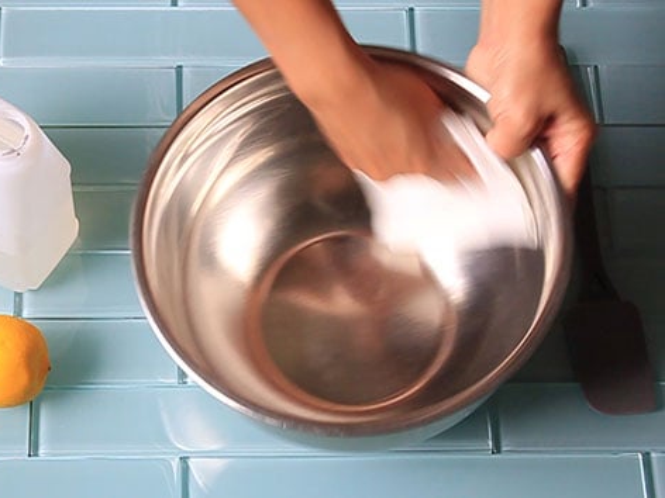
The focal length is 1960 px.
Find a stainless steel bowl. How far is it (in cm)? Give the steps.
Position in the image: (326, 275)
Endpoints: (140, 194), (529, 355)
Apparent span = √((529 - 140)² + (355 - 194)²) = 421 px
Real span ≈ 32.7 cm
Depth = focal length × real span / apparent span = 1960 × 32.7 / 421 = 152.2 cm
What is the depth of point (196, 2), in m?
1.668
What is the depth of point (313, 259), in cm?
157.2
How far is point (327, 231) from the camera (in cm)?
157.9
